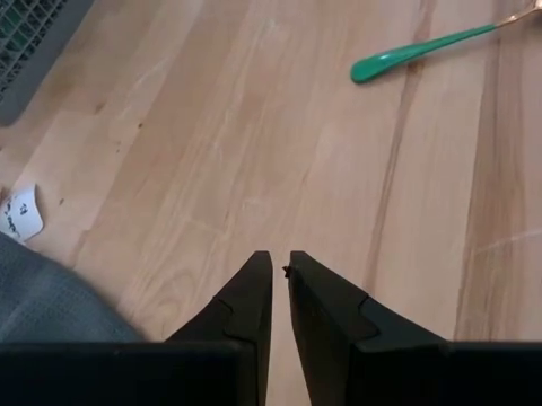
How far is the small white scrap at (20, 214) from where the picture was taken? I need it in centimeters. 26.9 cm
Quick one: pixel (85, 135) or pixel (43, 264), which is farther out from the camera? Pixel (85, 135)
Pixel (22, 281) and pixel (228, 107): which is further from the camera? Pixel (228, 107)
